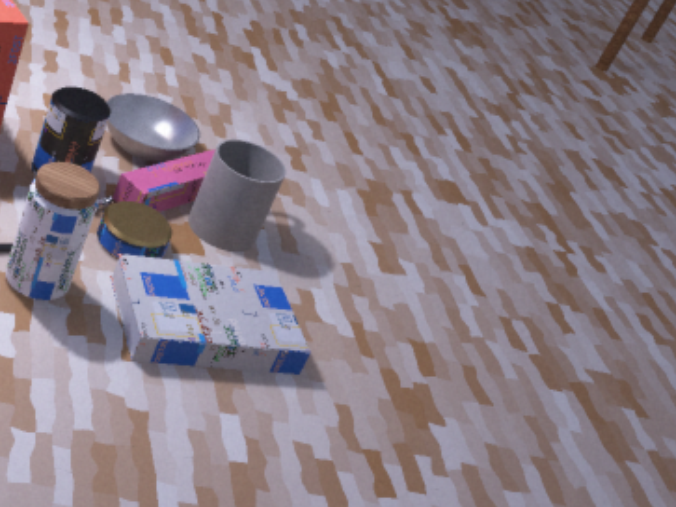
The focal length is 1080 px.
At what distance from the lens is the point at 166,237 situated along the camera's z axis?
124.9 cm

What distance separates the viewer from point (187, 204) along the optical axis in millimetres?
1388

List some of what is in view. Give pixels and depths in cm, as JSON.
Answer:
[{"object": "mug", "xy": [233, 196], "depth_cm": 129.7}, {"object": "bowl", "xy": [151, 127], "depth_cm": 148.7}, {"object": "can", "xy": [71, 129], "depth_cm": 124.7}]

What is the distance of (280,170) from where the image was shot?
1.344 m

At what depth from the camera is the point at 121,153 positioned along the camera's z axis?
1.421m

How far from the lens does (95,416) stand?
1029 mm

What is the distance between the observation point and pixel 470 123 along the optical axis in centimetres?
195.7

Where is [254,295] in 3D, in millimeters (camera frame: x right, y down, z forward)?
(-96, 47, 1231)

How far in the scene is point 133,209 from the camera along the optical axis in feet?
4.152

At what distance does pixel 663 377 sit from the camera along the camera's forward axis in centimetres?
151.8

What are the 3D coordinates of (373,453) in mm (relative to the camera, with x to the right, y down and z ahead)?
(33, 206, 1157)
